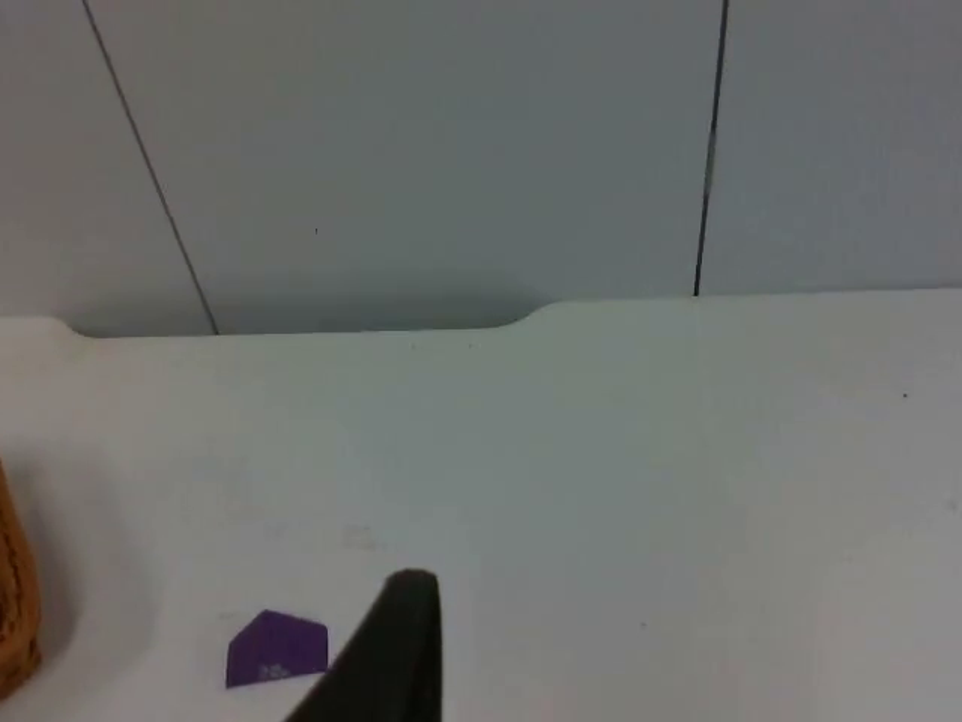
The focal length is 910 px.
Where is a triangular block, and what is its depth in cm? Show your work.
Pixel: (278, 649)
Endpoints: (228, 652), (327, 635)
Size in pixels = √((327 − 228)² + (652 − 635)²) = 100 px
Physical size ≈ 5.8 cm
Depth = focal length × physical size ÷ size in pixels = 910 × 5.8 ÷ 100 = 52.8 cm
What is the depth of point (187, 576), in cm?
58.1
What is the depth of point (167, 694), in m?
0.524
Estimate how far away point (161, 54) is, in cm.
60.8
